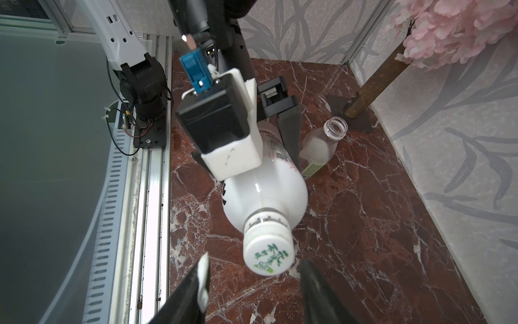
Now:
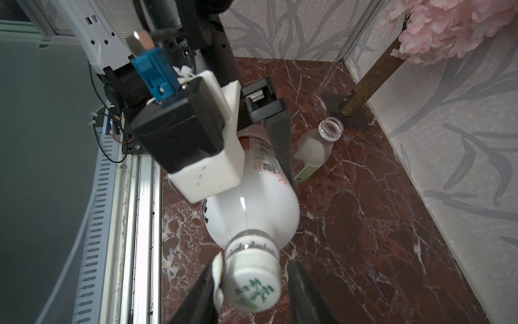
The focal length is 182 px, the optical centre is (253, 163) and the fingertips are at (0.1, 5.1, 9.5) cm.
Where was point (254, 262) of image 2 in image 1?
[271, 231]
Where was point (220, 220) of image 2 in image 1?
[237, 201]
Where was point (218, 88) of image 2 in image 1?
[242, 84]
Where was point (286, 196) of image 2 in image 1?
[296, 182]
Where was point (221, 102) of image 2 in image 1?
[245, 95]
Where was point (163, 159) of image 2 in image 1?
[199, 140]
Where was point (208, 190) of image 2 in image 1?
[233, 169]
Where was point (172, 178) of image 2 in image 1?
[205, 157]
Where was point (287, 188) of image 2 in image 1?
[297, 175]
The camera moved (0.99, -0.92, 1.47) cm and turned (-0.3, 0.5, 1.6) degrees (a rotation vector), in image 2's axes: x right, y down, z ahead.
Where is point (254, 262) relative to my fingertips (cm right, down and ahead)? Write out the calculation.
In image 1: (271, 231)
Lens distortion: small
Without the rotation = (271, 231) rotated by (0.3, -0.5, -1.6) degrees = (271, 229)
Shift in y = 229 − 262 = -33 px
Pixels from centre = 229 − 163 = 66 px
Depth = (focal length × move down − pixels from centre × move ahead) ÷ shift = (182 × (-0.92) − 66 × 1.47) ÷ (-33) = (-167.44 − 97.02) ÷ (-33) = -264.46 ÷ (-33) = 8.0 cm
Right of the camera ≈ 0.1 cm
Down from the camera ≈ 4.1 cm
Offset = (right, down, depth) − fingertips = (0.1, 4.1, 8.0) − (0.1, 5.1, 9.5) = (0.0, -1.0, -1.5) cm
Between the fingers? maybe
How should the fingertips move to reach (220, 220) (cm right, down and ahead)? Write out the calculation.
In image 1: (237, 201)
Lens distortion: small, but non-square pixels can throw off triangulation
Estimated depth ≈ 12.4 cm
Right of the camera ≈ -2.2 cm
Down from the camera ≈ 3.6 cm
Offset = (right, down, depth) − fingertips = (-2.2, 3.6, 12.4) − (0.1, 5.1, 9.5) = (-2.3, -1.5, 2.9) cm
Between the fingers? no
